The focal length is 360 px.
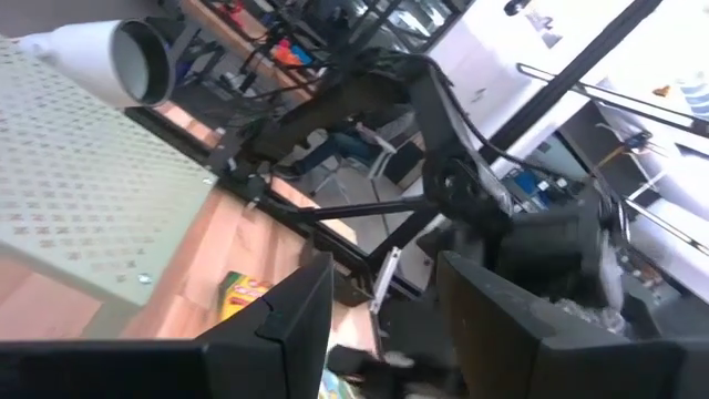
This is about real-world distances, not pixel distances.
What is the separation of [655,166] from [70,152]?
18.973 feet

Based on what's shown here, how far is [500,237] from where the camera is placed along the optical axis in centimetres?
27.7

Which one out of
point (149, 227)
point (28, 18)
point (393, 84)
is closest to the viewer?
point (149, 227)

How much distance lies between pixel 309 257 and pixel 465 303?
0.606 m

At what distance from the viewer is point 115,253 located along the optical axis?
263 mm

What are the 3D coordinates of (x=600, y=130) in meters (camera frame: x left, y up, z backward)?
(-3.192, 0.953, -4.646)

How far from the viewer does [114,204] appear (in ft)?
0.968

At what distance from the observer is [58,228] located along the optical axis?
0.245 metres

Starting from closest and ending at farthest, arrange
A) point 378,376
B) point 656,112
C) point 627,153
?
point 378,376 < point 656,112 < point 627,153

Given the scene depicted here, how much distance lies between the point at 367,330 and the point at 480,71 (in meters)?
4.663

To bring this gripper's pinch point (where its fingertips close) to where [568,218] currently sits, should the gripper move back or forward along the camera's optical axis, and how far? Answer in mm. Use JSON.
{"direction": "forward", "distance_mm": 137}

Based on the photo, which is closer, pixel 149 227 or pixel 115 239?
pixel 115 239

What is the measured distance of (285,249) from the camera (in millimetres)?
691

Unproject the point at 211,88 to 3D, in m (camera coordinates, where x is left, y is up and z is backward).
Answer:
(1.184, 0.933, -2.897)

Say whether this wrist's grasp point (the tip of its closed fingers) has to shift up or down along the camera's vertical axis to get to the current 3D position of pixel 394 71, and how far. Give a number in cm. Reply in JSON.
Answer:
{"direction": "up", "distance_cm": 18.3}

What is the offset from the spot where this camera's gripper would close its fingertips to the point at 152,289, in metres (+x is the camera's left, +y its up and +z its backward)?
(0.162, -0.045, -0.154)

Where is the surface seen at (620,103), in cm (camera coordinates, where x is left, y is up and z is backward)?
(-241.6, 91.0, -324.6)

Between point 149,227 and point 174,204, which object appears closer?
point 149,227

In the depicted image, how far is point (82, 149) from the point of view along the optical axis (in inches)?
12.38

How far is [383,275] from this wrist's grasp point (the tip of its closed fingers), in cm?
69.2

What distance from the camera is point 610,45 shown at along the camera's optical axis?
0.645 metres

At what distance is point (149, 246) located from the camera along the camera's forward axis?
290mm

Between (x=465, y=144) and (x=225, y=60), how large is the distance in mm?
3195

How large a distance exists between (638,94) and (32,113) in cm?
403.6

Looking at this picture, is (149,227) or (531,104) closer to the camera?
(149,227)

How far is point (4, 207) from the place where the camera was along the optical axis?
0.230m

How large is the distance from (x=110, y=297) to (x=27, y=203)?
0.086 metres
